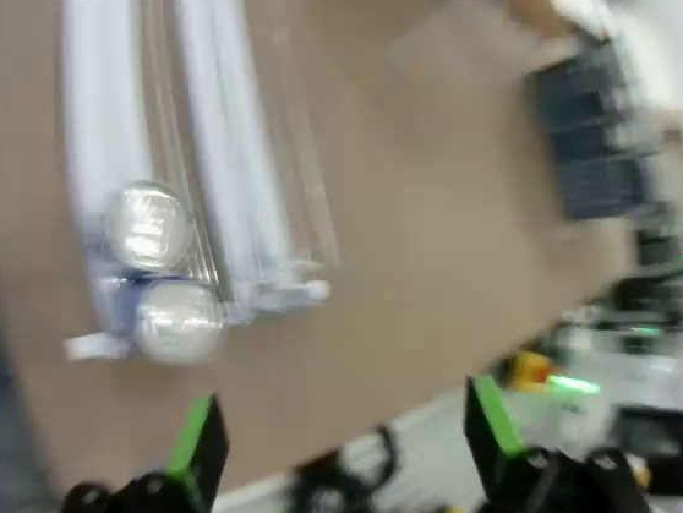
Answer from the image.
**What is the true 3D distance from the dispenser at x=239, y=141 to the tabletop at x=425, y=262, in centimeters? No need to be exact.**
27cm

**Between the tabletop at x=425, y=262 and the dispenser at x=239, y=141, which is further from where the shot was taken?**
The tabletop

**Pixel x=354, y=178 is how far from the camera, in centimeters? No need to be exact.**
49cm

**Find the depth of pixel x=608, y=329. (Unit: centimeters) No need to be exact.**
266cm

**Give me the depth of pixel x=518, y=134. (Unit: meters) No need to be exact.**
0.70m

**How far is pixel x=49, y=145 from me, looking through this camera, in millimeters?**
312mm

